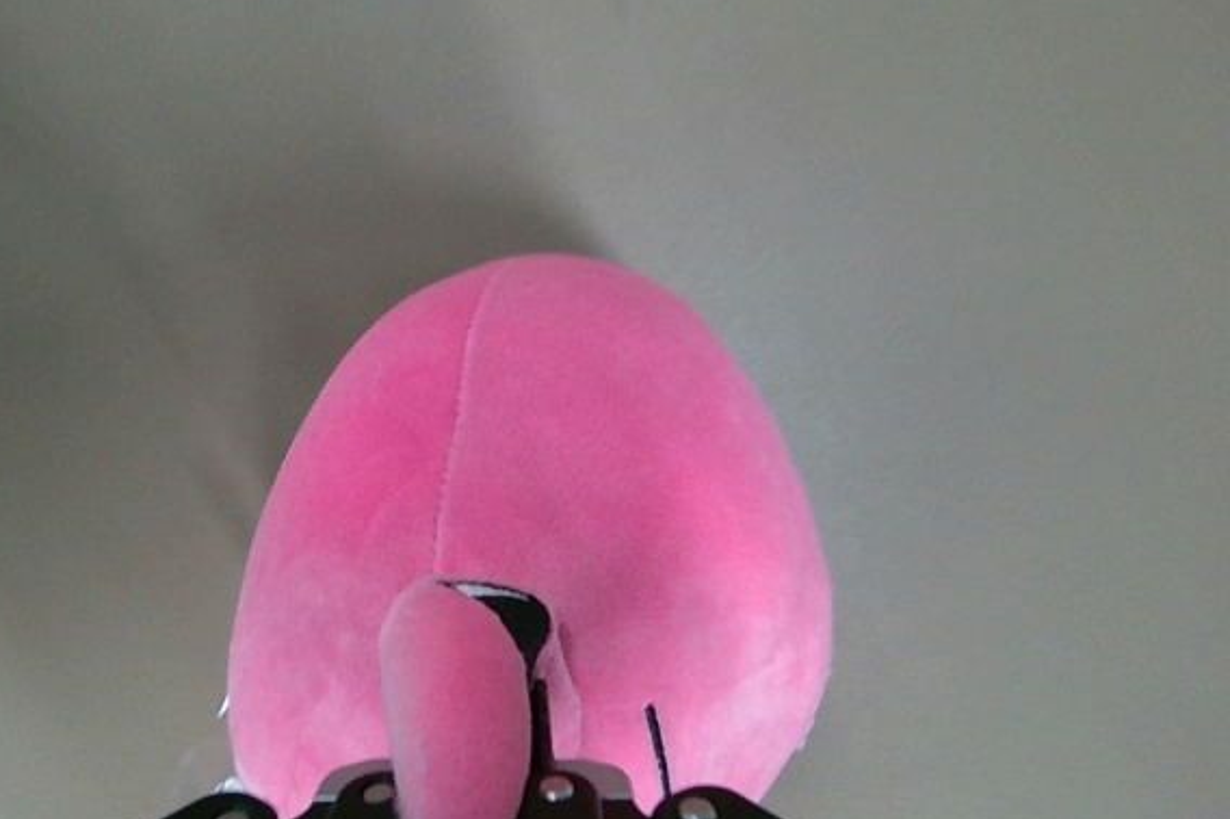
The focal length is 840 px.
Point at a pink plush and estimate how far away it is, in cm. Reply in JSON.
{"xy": [544, 432], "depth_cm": 17.6}
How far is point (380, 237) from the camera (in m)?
0.309
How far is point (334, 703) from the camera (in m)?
0.155
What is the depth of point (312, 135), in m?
0.304
